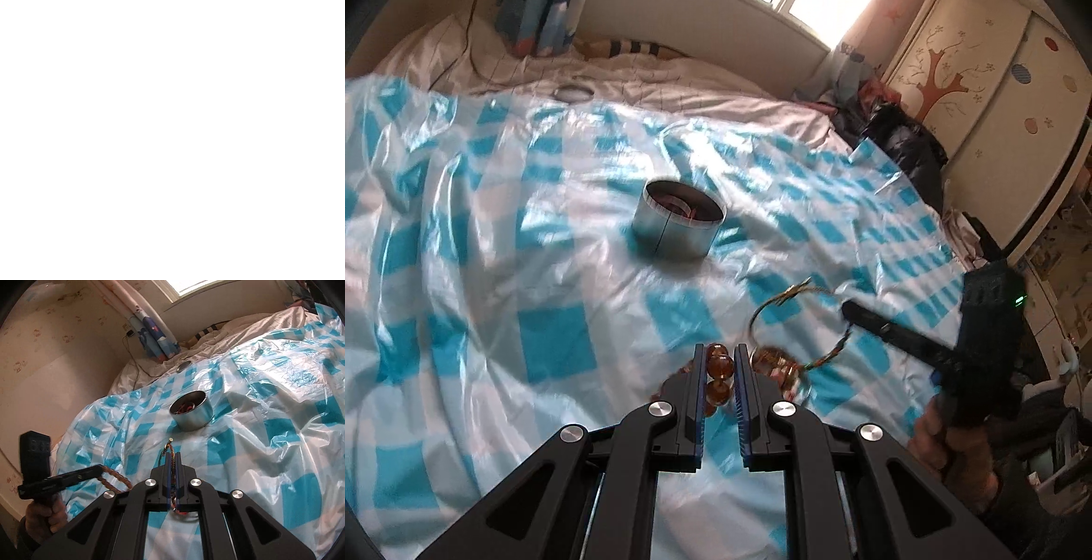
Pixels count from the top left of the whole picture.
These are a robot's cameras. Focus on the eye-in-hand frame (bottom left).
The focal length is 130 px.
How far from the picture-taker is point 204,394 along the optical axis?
0.998 ft

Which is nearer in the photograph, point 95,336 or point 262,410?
point 262,410

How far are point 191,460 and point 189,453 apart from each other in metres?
0.015

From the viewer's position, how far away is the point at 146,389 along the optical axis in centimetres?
71.8

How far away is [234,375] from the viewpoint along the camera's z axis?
12.55 inches

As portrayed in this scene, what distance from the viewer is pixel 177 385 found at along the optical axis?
1.774 feet

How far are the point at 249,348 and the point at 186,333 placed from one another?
27.69 inches

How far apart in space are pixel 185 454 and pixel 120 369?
47.34 inches

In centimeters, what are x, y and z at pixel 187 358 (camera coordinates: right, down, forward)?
(8.8, -41.8, 75.9)

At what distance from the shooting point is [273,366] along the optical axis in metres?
0.246

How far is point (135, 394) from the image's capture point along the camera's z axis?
28.01 inches

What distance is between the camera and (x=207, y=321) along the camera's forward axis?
783 millimetres

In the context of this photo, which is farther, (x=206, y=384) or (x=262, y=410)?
(x=206, y=384)

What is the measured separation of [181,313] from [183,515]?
1191 millimetres

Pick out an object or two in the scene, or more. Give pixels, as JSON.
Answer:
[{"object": "multicoloured braided cord bracelet", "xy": [171, 463]}]

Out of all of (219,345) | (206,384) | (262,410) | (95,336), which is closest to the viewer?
(262,410)

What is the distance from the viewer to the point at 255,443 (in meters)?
0.160

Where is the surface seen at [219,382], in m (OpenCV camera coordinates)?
(0.132, -0.117, 0.348)
